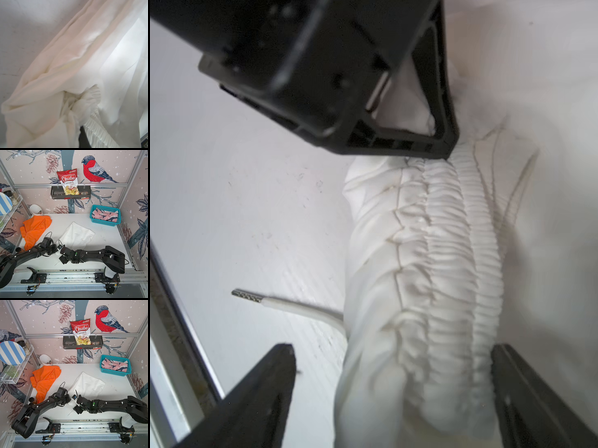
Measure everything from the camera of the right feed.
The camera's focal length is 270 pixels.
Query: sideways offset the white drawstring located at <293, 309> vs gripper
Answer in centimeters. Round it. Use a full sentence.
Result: The side offset from the fingertips to the white drawstring located at <293, 309> works out to 5 centimeters left.
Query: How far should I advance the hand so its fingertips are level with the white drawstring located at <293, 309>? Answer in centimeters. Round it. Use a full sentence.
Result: The axial distance from the jaws to the white drawstring located at <293, 309> is 5 centimeters.
